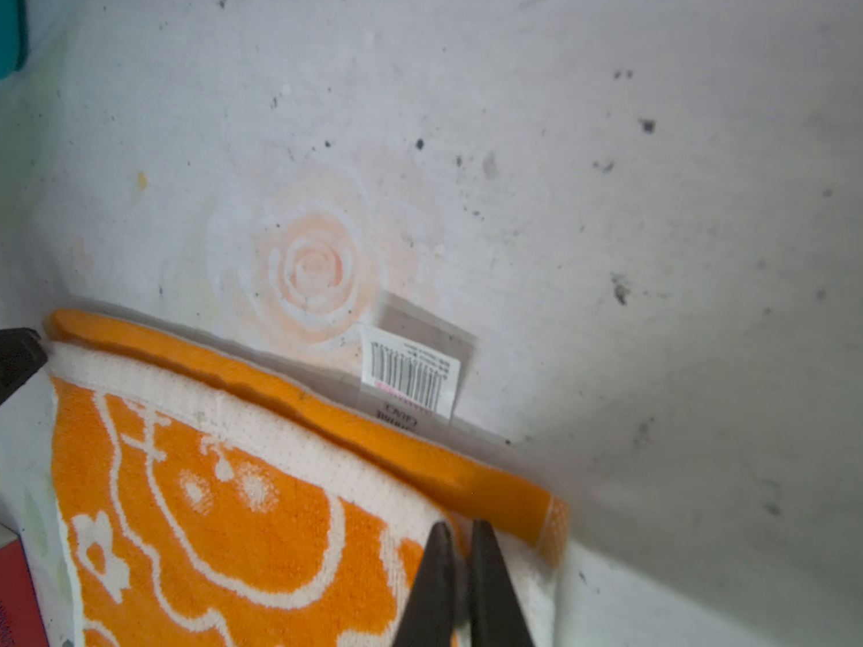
On screen, must the barcode tag move down or up to reach the towel at column 251, row 509?
Answer:
down
State which way the towel at column 251, row 509 must move sideways for it to be horizontally centred in the photo.
Answer:
right
Moving the barcode tag horizontally to reach the towel at column 251, row 509: right or left?
Answer:
left
